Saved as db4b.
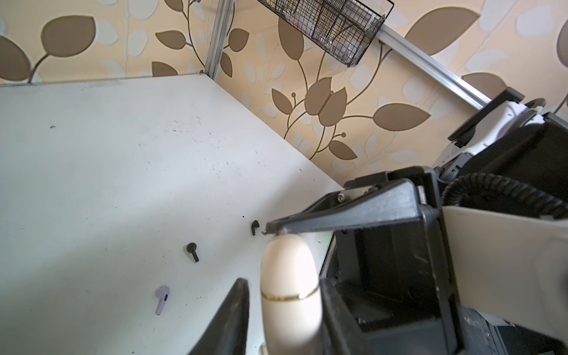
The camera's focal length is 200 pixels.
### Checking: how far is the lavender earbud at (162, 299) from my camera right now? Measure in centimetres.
28.3

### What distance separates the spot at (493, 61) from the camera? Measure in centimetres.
48.4

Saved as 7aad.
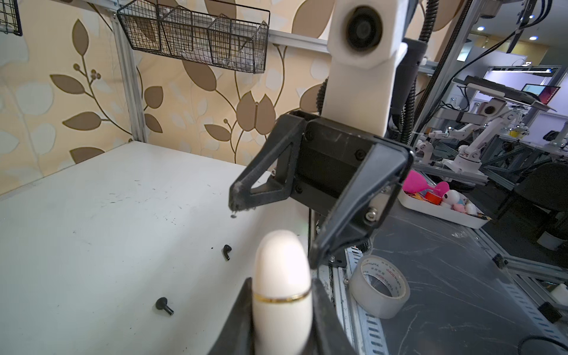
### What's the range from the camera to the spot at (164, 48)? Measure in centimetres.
62.7

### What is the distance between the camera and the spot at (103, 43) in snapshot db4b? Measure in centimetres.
49.5

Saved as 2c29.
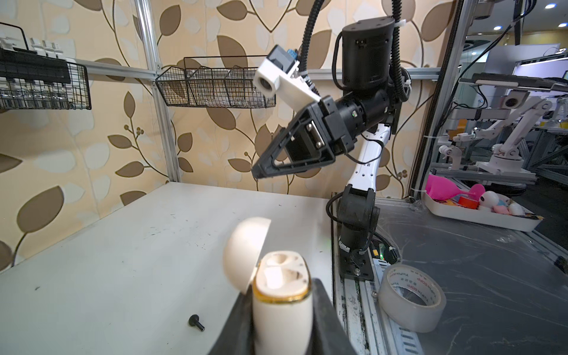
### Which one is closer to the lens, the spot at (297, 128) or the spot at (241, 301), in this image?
spot at (241, 301)

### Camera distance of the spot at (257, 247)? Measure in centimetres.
7.6

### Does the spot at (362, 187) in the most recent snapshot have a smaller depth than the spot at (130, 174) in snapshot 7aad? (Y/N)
Y.

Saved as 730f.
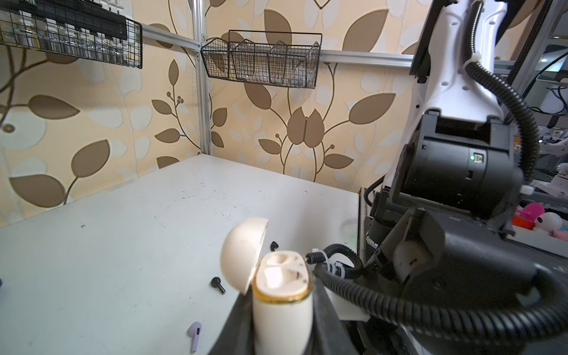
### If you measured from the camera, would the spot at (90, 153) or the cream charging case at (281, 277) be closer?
cream charging case at (281, 277)

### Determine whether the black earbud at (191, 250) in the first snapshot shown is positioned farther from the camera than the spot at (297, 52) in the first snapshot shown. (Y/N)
N.

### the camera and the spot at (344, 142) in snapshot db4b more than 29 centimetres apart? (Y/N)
Y.

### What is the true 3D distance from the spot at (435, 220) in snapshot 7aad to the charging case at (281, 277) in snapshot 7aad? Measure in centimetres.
78.3

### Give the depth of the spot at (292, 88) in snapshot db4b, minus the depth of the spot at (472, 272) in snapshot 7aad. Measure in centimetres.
24.5

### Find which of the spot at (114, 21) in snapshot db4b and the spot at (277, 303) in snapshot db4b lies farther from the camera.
spot at (114, 21) in snapshot db4b

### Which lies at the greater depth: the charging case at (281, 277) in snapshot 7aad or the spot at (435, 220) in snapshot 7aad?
spot at (435, 220) in snapshot 7aad

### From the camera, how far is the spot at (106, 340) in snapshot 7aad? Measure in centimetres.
27.0

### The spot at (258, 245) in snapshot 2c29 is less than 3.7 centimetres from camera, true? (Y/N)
N.

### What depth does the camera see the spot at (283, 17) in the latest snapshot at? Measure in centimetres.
67.9

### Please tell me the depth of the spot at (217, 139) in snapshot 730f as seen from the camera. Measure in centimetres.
94.8

